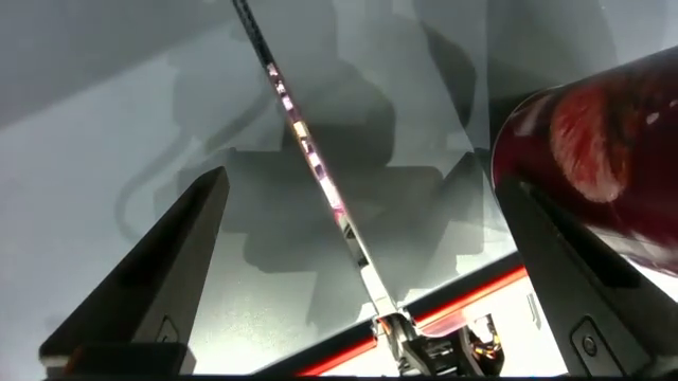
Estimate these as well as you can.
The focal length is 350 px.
How much farther from the viewer is the surface at (51, 238) than the surface at (166, 293)? (in mm)
62 millimeters behind.
Camera-to-maroon can at (592, 148) range? (in mm)
The maroon can at (592, 148) sits about 93 millimeters away.
Tell me if the surface at (497, 360) is farther away than the surface at (650, 224).
yes
